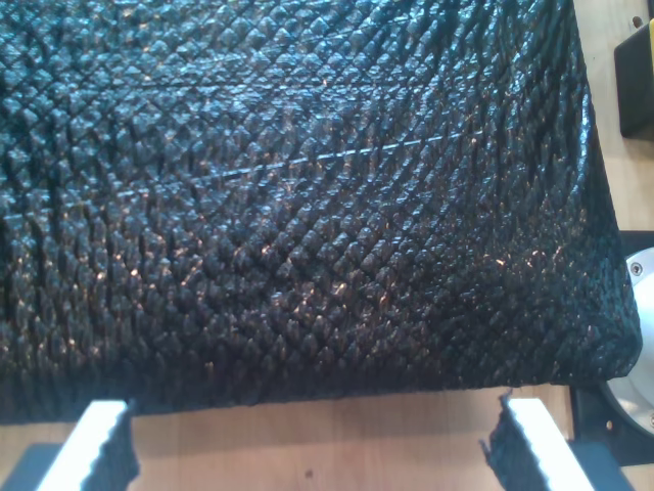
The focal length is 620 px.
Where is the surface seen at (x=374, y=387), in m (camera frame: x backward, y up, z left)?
(-0.267, -0.059, -0.020)

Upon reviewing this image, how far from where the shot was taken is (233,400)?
25.5cm

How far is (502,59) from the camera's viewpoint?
0.318 metres

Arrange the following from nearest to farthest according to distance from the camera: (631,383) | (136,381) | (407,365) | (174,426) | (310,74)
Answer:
(136,381), (407,365), (310,74), (174,426), (631,383)

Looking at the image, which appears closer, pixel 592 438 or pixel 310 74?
pixel 310 74

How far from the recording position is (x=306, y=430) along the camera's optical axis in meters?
0.350

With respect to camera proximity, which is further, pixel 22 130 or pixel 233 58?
pixel 233 58

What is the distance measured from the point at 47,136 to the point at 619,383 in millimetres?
339

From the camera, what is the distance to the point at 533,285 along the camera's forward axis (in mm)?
286

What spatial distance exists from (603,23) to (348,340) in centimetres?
32.9

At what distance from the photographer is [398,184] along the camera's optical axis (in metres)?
0.283

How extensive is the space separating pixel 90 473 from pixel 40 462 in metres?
0.012

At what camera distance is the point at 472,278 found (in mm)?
280

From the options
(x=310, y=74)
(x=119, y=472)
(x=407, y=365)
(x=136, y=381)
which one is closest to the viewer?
(x=119, y=472)

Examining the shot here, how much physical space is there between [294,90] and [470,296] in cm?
12.2

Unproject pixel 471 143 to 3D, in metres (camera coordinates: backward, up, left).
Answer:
(-0.299, 0.051, -0.068)

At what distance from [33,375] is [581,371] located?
9.22 inches

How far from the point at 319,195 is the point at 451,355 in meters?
0.091

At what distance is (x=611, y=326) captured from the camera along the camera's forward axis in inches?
11.79

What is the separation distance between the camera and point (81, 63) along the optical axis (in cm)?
26.9

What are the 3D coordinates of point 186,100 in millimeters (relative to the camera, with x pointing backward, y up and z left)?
(-273, 65, 62)

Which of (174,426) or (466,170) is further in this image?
(174,426)

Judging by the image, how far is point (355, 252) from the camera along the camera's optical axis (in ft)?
0.884
